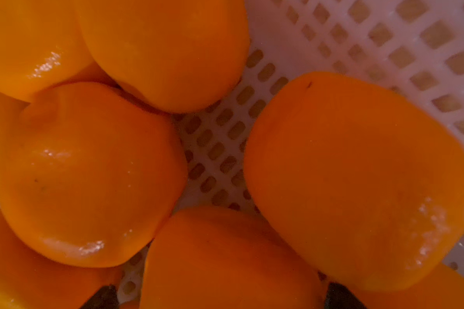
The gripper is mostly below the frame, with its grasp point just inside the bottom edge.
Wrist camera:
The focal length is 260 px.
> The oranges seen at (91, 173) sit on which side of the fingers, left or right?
Easy: left.
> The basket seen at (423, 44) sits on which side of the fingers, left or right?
Easy: right.
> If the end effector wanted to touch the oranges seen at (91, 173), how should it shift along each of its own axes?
It's 5.0 cm to the left, 3.6 cm up and 2.2 cm forward.
